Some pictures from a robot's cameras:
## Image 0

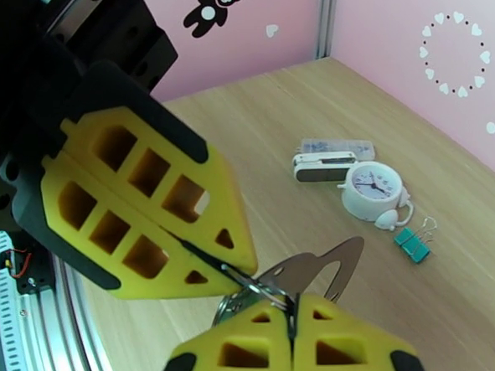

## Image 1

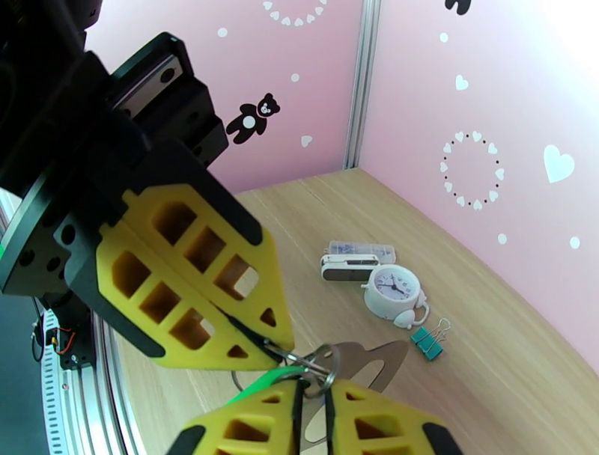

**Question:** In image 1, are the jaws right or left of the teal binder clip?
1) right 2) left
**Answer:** 2

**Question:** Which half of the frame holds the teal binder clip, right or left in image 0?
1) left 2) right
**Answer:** 2

